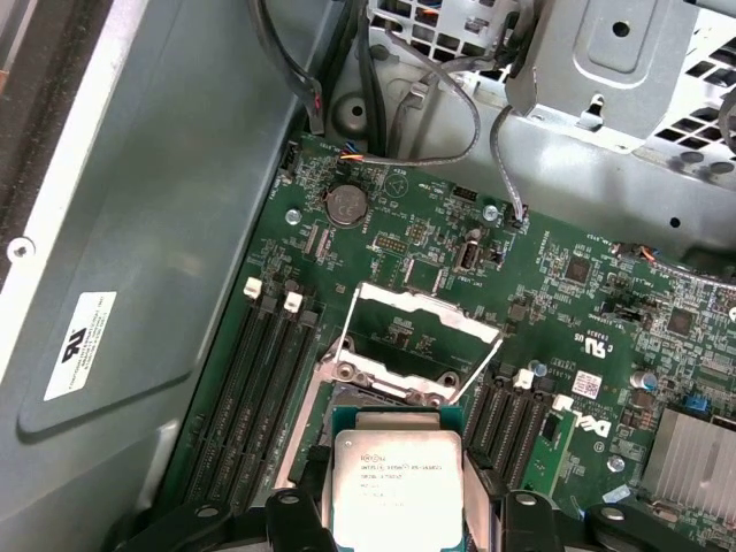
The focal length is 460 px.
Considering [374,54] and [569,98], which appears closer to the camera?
[569,98]

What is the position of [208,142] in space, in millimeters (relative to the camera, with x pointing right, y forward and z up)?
(-54, 156, 48)

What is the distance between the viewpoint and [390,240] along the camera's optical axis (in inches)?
9.19

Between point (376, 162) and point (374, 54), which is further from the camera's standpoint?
point (374, 54)

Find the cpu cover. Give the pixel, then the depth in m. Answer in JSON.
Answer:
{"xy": [420, 328], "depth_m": 0.231}

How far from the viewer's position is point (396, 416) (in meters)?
0.161

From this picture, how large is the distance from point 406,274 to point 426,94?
10.2cm

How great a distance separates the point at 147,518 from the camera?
22.8cm

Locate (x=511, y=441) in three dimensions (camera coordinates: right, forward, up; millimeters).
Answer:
(71, 223, -78)

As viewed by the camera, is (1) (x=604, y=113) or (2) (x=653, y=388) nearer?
(1) (x=604, y=113)

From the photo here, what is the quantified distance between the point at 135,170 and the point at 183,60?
0.108ft

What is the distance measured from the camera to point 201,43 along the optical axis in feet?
0.421

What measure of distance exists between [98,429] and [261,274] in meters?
0.105

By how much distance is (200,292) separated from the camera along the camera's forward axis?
0.199 m

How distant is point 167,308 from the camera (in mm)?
171

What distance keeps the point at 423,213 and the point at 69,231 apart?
168 millimetres

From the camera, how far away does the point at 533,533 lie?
9.6 cm

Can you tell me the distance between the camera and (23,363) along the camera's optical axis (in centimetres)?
9.5
